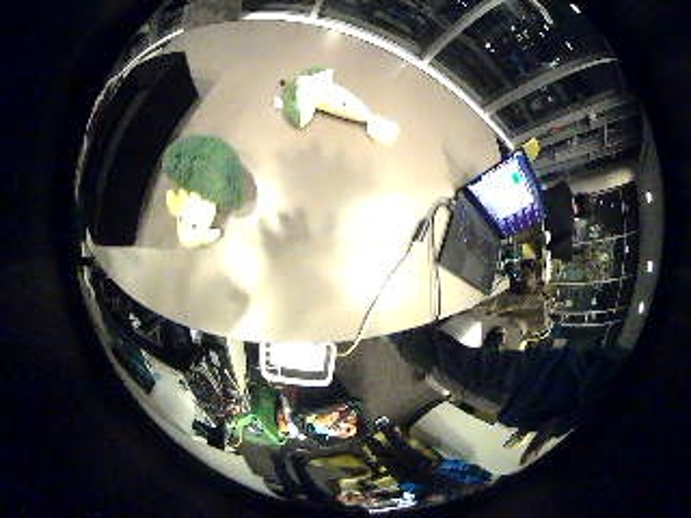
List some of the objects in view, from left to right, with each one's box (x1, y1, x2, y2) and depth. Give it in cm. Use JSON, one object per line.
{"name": "green and white plush toy", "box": [276, 67, 399, 145], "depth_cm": 26.3}
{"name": "black laptop", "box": [438, 151, 544, 294], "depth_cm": 44.3}

